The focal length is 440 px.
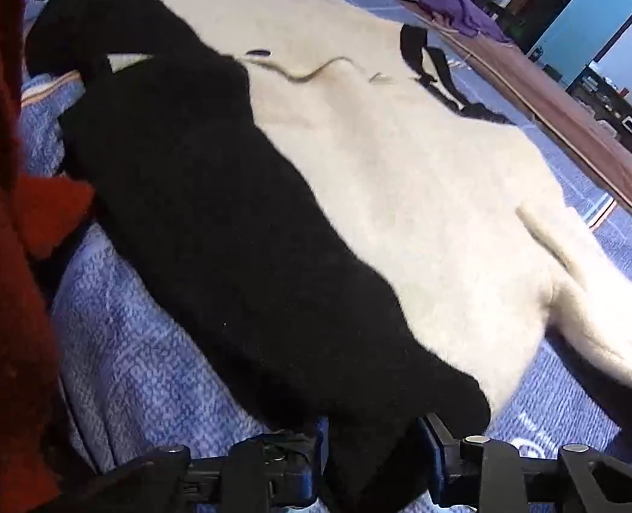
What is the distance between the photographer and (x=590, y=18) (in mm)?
3595

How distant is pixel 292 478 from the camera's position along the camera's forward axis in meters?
0.083

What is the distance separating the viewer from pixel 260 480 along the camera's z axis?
75 mm

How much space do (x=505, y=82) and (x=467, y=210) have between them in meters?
0.778

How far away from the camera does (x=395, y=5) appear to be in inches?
26.82

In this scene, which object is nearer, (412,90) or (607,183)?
(412,90)

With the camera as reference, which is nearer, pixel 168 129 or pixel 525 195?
pixel 168 129

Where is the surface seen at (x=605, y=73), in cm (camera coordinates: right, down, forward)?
(290.9, -203.8, 369.9)

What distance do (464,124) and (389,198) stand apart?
0.700 feet

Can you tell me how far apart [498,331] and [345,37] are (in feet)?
1.137

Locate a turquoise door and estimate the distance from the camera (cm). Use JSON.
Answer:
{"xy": [596, 17], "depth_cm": 354.5}

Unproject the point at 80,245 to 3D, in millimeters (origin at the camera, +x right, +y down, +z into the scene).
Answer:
(-106, -8, 183)

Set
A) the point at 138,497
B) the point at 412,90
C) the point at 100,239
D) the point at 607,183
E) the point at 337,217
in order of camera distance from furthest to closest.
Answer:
the point at 607,183 → the point at 412,90 → the point at 337,217 → the point at 100,239 → the point at 138,497

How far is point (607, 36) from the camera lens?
11.652ft

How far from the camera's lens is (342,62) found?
0.356 meters

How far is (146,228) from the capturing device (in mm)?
186

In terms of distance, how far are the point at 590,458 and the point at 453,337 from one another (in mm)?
147

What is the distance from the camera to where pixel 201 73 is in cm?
24.7
